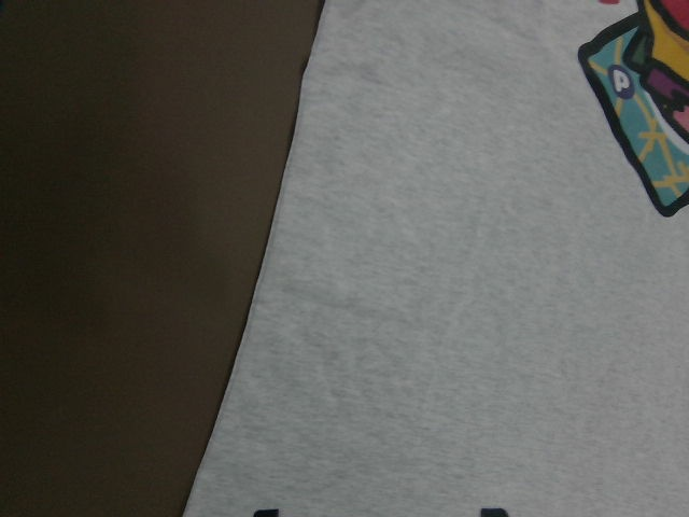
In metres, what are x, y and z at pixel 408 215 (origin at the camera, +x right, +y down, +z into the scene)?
(0.036, -0.026, 0.284)

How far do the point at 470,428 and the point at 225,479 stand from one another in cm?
14.6

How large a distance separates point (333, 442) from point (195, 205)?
0.146m

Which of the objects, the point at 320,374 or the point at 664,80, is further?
the point at 664,80

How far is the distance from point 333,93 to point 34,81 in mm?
139

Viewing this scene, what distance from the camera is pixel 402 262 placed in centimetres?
28.4

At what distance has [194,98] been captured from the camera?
0.243m

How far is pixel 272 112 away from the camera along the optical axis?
0.257 metres

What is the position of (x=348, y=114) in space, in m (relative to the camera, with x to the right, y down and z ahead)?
(0.002, -0.079, 0.270)

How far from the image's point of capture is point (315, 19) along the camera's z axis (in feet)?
0.862

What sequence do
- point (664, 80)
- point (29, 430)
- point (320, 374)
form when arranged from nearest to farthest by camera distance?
point (29, 430) < point (320, 374) < point (664, 80)

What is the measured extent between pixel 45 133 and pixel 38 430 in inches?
5.28

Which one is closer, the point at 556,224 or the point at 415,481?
the point at 415,481

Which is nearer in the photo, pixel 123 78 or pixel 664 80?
pixel 123 78

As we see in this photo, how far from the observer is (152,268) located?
0.240m

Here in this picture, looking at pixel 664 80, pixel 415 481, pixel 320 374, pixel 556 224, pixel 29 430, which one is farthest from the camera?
pixel 664 80

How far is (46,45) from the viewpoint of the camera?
22.2 centimetres

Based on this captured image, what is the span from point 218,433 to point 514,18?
29.2 cm

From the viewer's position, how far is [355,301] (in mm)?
275

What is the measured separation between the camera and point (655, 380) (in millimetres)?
352

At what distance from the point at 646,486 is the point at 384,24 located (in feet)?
1.171

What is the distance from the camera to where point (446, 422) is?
0.297 m

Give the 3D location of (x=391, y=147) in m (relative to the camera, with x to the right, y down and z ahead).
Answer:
(0.026, -0.064, 0.279)
